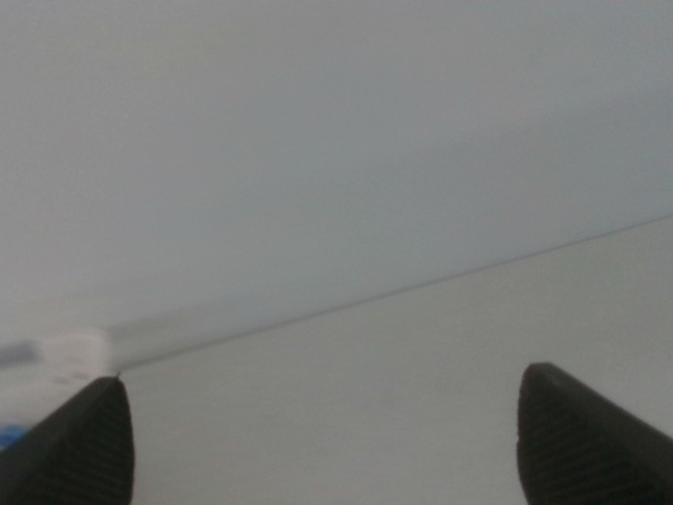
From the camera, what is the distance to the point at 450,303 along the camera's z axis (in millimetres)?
683

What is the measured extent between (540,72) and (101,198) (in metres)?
0.414

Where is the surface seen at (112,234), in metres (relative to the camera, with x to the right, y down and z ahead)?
(-0.201, -0.016, 0.565)

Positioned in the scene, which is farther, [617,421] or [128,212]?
[128,212]

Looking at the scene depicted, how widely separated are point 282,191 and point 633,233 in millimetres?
419

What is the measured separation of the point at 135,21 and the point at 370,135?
22.4cm

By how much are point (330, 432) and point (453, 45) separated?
14.07 inches

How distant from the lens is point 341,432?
1.856ft

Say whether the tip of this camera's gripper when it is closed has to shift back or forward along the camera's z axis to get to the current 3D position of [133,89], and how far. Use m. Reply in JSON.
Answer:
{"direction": "forward", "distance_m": 0.379}

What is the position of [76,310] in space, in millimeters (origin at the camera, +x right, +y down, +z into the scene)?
(-249, 56, 601)

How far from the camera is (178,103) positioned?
513 mm

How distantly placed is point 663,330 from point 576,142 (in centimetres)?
20.4

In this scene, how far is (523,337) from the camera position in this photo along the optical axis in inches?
24.97

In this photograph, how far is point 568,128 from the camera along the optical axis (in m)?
0.651

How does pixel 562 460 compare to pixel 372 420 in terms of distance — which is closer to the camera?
pixel 562 460

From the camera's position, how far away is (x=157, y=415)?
60.3 centimetres

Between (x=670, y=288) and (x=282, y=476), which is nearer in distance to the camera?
(x=282, y=476)

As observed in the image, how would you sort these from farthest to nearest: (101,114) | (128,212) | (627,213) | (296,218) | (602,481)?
(627,213) → (296,218) → (128,212) → (101,114) → (602,481)

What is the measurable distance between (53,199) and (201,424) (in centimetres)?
24.1

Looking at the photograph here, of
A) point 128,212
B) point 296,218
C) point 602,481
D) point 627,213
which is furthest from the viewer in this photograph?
point 627,213

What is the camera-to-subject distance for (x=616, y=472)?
87 mm

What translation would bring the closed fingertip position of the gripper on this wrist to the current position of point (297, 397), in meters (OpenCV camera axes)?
(-0.036, 0.109, 0.484)

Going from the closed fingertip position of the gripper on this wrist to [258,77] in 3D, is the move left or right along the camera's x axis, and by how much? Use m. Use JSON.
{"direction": "left", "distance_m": 0.063}

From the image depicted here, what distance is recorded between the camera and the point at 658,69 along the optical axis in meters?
0.642

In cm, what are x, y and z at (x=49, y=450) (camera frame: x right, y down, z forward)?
(-3.9, 2.7, 8.5)

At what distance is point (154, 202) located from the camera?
55.9 cm

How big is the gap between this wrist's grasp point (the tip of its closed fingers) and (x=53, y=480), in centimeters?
5.1
